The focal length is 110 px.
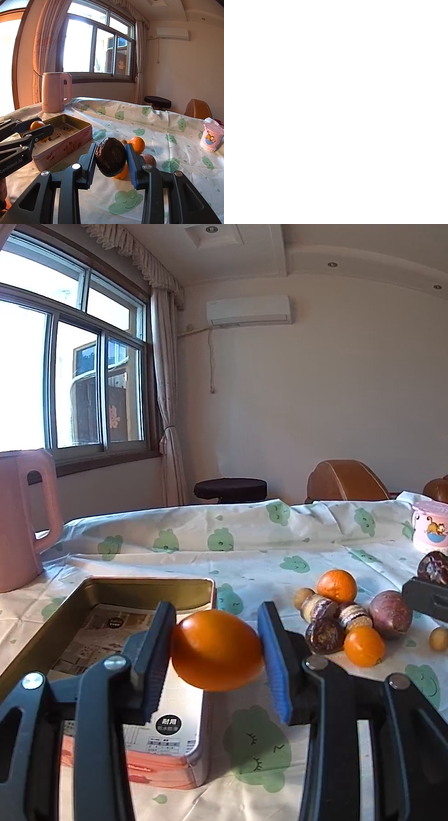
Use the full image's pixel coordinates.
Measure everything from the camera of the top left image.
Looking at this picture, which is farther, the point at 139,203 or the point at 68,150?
the point at 68,150

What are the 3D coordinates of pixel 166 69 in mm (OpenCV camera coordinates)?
(1277, -1011, 2096)

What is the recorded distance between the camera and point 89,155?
0.090 meters

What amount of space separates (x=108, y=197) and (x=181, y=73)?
2.556 m

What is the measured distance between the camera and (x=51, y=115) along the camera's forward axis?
1.521ft

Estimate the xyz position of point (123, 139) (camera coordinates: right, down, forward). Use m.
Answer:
(0.037, 0.083, 0.318)

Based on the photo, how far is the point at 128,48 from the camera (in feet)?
6.907

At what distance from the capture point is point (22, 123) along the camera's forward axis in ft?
0.427

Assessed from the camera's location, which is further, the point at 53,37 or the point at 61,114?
the point at 53,37

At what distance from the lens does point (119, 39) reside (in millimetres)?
1842

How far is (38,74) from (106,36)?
140.1 centimetres

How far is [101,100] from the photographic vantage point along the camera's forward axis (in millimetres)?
544

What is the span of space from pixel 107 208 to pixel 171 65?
263.8cm

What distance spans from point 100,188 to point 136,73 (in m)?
2.465

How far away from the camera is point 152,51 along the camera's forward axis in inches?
86.23

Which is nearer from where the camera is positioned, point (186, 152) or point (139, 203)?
point (139, 203)

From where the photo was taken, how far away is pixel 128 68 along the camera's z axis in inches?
89.13
